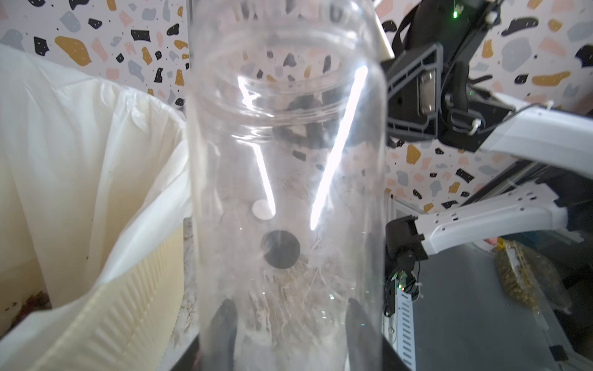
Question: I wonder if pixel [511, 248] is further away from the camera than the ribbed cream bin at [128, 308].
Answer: yes

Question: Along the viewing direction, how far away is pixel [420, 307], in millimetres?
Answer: 496 millimetres

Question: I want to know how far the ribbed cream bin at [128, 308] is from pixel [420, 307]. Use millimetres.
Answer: 577 millimetres

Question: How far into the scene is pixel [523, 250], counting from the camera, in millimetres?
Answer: 665 millimetres

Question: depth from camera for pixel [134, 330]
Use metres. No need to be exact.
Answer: 0.16 metres

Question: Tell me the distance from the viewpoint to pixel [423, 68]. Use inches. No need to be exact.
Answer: 6 inches

